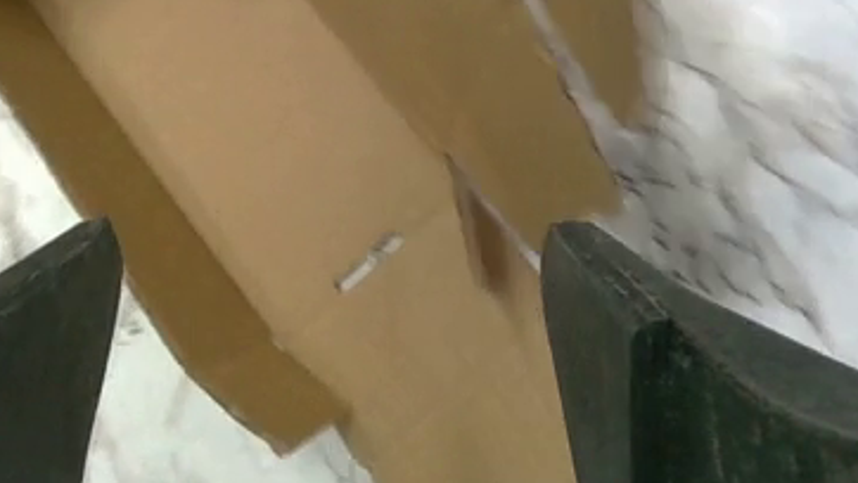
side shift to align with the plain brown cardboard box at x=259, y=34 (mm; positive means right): -34
